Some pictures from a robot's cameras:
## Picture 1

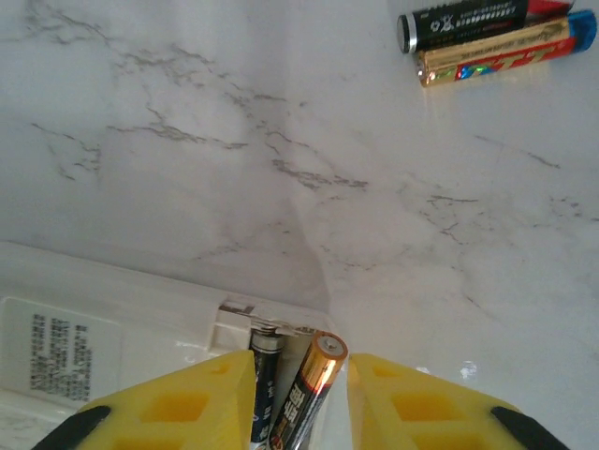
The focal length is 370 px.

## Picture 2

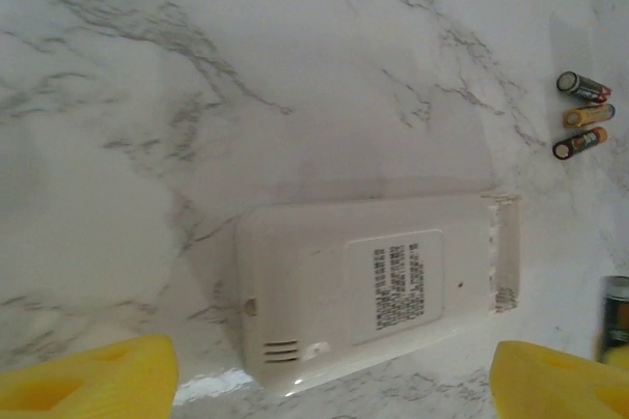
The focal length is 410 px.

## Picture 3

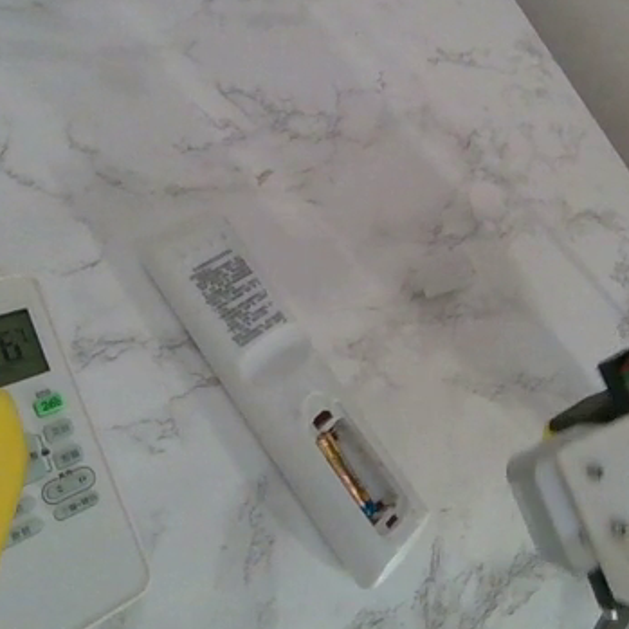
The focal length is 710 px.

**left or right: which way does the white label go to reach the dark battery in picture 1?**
Right.

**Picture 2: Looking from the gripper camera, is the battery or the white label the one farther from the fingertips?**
The battery.

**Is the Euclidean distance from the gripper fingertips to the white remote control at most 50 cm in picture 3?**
Yes.

